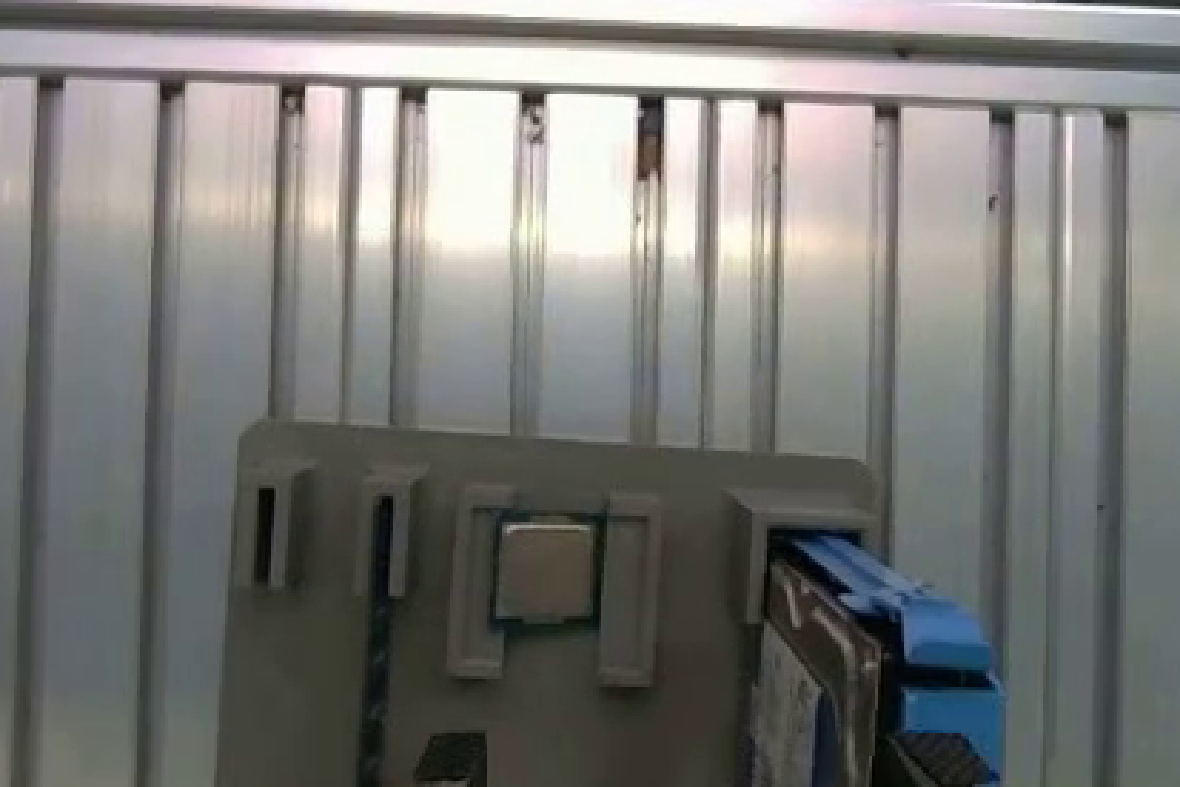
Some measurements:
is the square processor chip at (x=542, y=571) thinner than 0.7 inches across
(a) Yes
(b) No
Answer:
(b) No
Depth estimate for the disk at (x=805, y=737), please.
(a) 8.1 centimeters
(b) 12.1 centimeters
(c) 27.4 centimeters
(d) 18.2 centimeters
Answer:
(c) 27.4 centimeters
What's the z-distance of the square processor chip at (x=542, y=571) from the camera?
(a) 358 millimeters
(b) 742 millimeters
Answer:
(a) 358 millimeters
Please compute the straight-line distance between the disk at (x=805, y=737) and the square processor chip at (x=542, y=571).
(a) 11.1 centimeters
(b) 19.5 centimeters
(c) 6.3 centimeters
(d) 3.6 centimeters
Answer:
(a) 11.1 centimeters
